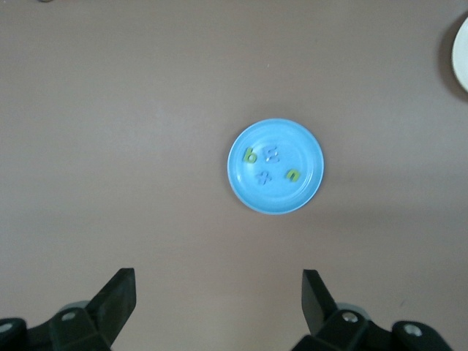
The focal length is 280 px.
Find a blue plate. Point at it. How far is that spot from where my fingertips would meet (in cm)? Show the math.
Where the fingertips would meet: pixel (218, 285), depth ≈ 16.4 cm
Blue plate: pixel (275, 160), depth ≈ 61.2 cm
Forward = object depth - fingertip depth = 61.2 - 16.4 = 44.8 cm
Right of the fingertips ≈ 9.4 cm
Down from the fingertips ≈ -10.1 cm
Distance = √(forward² + right² + down²) = √(44.8² + 9.4² + (-10.1)²) = 46.9 cm
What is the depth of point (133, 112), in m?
0.631
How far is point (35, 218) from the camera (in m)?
0.673
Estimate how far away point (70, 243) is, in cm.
67.3
